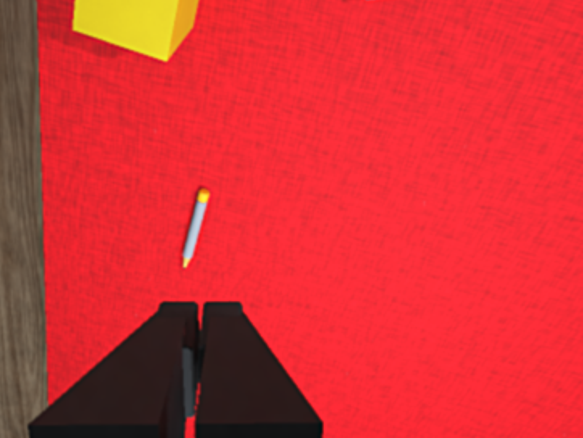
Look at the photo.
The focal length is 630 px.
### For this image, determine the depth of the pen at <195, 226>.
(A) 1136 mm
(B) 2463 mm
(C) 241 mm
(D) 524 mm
(D) 524 mm

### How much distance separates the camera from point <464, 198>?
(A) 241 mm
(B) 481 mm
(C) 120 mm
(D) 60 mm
(B) 481 mm

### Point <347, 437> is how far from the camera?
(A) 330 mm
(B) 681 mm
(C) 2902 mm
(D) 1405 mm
(B) 681 mm

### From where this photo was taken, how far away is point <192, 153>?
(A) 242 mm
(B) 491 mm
(B) 491 mm

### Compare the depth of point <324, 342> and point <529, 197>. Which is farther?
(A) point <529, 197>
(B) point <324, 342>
(B) point <324, 342>

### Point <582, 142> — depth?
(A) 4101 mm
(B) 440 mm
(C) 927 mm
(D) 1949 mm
(B) 440 mm

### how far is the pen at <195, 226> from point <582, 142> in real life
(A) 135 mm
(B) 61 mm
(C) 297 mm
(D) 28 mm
(C) 297 mm

